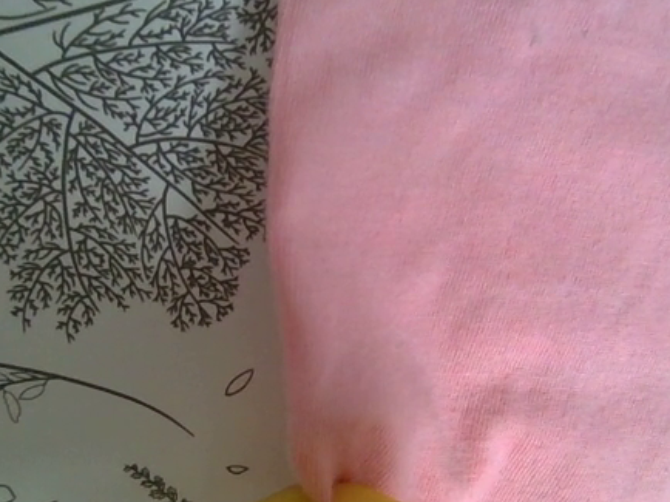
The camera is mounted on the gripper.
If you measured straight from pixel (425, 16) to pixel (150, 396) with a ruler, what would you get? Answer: 0.071 m
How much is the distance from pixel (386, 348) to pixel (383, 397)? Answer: 0.008 m
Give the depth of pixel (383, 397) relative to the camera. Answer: 0.094 m
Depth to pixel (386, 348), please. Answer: 0.095 m
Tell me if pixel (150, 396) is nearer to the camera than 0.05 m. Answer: No
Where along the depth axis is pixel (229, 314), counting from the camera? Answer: 0.092 m
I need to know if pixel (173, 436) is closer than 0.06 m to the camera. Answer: No
